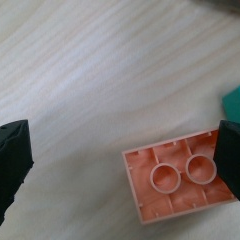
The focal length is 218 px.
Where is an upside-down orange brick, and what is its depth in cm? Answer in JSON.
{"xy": [176, 182], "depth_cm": 10.2}
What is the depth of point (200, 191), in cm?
10.1
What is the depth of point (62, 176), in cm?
12.1
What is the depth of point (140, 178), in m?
0.108
